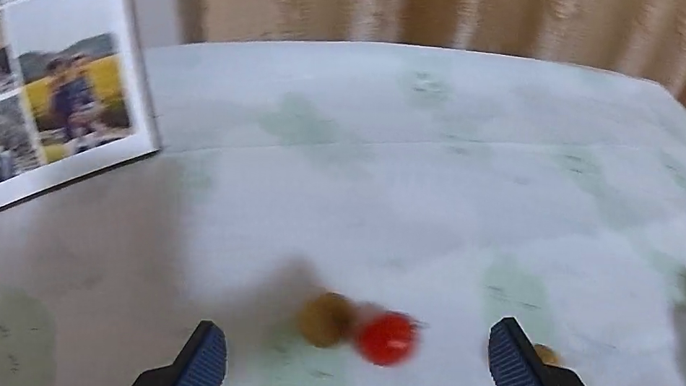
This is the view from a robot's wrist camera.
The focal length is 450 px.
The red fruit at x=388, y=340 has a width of 28 mm.
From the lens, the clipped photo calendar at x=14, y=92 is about 208 mm away.
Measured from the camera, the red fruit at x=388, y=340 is 196 mm away.
